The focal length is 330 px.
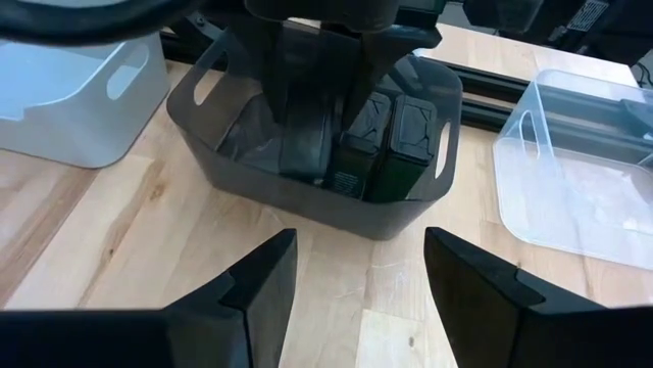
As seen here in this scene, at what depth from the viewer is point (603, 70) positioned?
440 mm

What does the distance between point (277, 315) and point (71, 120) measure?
23.0cm

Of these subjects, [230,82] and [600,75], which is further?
[600,75]

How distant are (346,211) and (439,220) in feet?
0.319

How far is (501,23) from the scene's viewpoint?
0.459 feet

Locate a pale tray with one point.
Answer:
(71,86)

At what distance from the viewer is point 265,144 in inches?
12.14

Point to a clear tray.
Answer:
[587, 169]

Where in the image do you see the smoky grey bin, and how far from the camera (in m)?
[398, 209], 0.216 m

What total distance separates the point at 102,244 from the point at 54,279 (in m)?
0.035

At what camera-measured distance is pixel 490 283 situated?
0.069 m

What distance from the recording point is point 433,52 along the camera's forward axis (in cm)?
41.7

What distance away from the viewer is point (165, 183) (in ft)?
0.906

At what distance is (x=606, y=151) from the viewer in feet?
1.134

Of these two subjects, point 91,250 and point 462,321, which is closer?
point 462,321

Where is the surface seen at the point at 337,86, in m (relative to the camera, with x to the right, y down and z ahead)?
(0.006, -0.065, 0.216)

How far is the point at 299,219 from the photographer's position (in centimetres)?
27.2

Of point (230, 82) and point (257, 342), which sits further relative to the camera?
point (230, 82)

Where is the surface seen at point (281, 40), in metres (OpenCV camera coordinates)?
(-0.024, -0.076, 0.172)

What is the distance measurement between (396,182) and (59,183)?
267 mm
